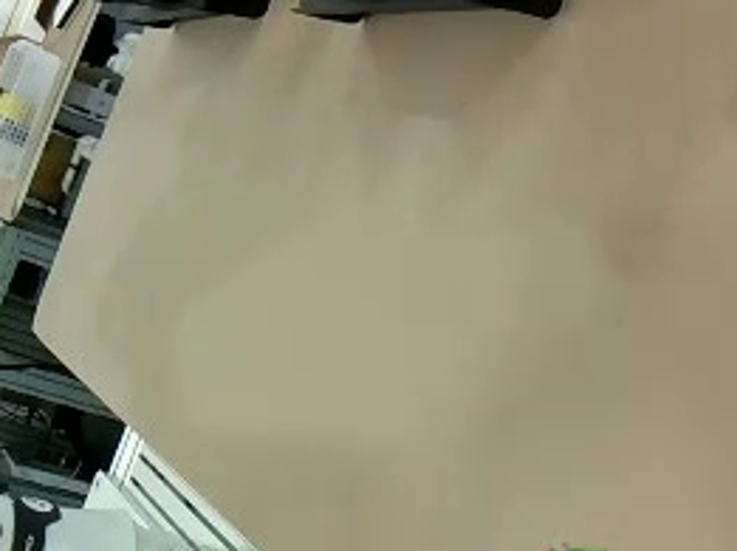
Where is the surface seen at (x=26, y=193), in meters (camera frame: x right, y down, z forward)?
(-0.674, -0.166, 1.944)

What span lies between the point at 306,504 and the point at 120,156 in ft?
1.976

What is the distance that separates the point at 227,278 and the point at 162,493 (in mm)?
369

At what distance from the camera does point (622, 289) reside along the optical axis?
503mm

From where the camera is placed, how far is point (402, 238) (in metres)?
0.659

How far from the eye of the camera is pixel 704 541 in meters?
0.419

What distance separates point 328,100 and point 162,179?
0.918 feet

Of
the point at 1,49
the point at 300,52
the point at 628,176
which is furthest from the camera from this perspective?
the point at 1,49

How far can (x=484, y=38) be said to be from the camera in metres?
0.657

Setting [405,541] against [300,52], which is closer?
[405,541]

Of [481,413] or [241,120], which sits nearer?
[481,413]

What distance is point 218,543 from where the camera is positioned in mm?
974

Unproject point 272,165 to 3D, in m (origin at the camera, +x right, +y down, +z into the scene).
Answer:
(-0.078, -0.090, 0.832)

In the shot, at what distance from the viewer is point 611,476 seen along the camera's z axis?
47.0 centimetres

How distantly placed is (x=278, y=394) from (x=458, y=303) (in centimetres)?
17.7

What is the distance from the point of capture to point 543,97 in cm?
59.6

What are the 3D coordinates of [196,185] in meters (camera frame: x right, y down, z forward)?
(-0.158, -0.084, 0.935)

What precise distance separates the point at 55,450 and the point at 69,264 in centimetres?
165.0

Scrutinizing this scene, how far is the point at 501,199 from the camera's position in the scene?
1.958 feet

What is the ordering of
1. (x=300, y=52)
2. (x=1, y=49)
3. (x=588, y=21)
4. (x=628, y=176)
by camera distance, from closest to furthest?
(x=628, y=176) < (x=588, y=21) < (x=300, y=52) < (x=1, y=49)

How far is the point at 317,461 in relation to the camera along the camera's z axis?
0.653m

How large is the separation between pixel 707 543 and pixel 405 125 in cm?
37.5
